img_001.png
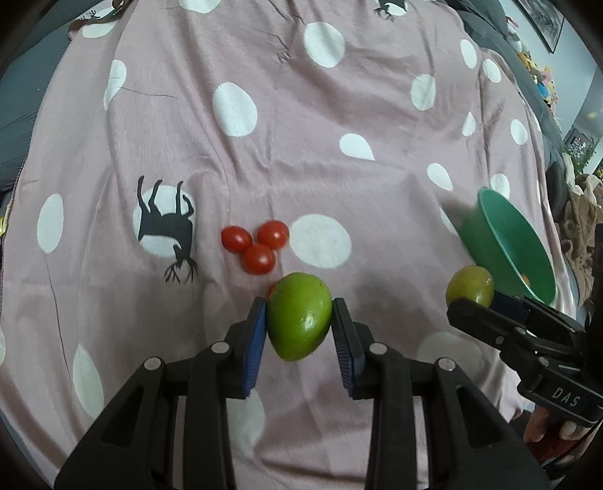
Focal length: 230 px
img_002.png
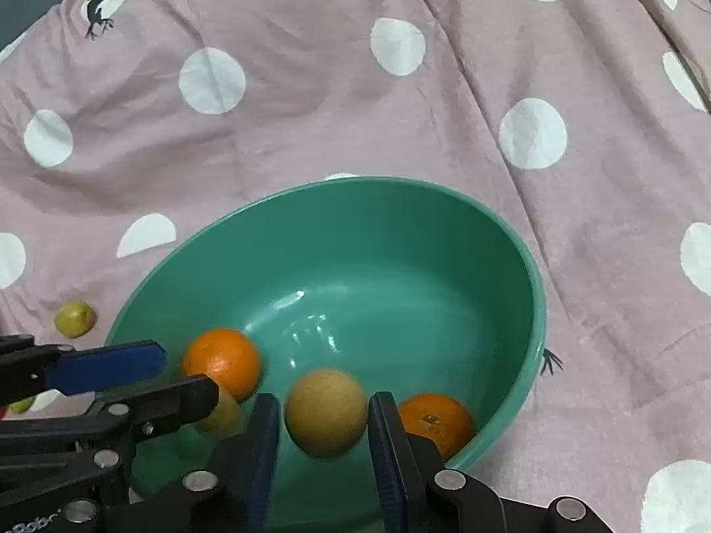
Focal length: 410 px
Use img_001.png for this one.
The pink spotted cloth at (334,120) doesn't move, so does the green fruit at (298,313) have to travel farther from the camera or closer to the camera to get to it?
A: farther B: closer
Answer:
A
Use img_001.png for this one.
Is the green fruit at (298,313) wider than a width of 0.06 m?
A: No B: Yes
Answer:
A
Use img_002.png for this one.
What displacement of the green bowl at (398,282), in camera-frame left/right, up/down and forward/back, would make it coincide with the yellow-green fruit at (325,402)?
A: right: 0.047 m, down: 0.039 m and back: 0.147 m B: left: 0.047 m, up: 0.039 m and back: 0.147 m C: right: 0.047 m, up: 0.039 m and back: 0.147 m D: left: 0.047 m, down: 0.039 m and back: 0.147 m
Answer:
D
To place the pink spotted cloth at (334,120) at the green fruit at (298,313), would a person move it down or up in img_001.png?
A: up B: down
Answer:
B
